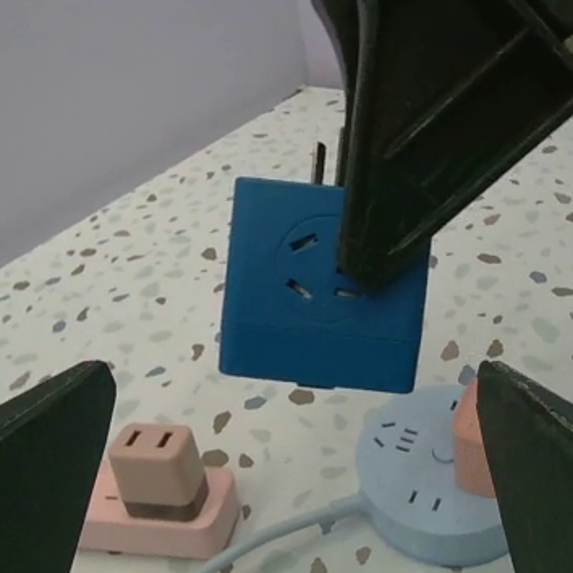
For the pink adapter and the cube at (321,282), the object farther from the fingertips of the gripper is the pink adapter.
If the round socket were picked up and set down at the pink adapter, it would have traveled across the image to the left.
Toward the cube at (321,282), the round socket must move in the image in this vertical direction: up.
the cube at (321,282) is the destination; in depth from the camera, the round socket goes closer
